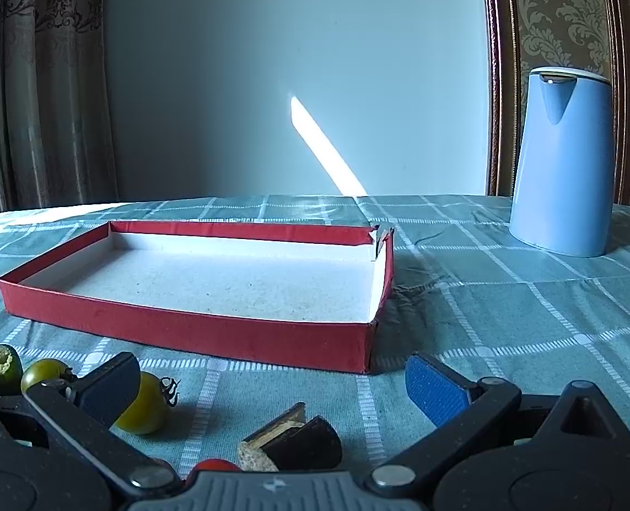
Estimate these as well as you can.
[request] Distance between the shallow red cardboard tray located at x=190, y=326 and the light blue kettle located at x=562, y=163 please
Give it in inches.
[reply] About 17.7 in, straight-line.
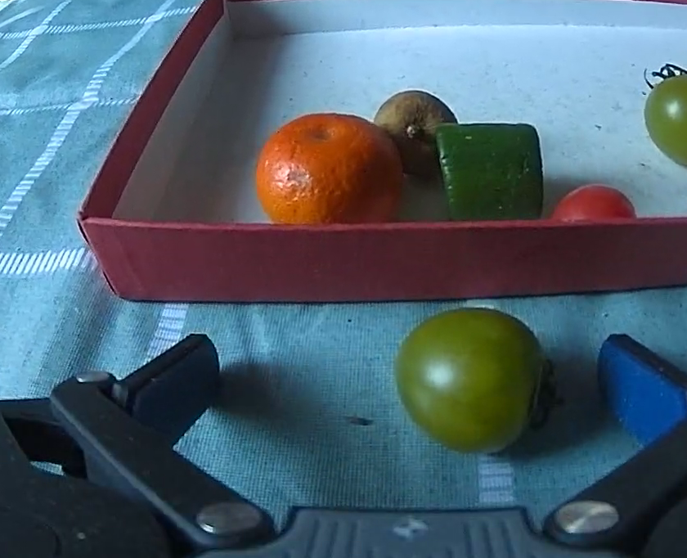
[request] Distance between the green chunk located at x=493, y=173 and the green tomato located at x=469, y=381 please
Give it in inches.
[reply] About 2.8 in, straight-line.
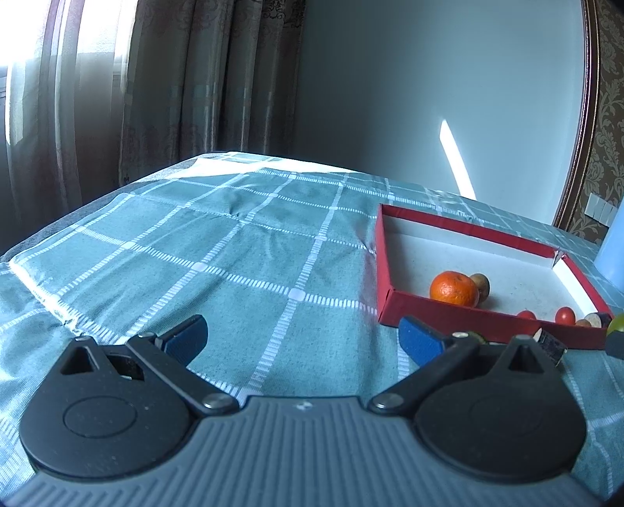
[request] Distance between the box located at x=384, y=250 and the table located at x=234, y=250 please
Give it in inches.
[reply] About 5.7 in, straight-line.
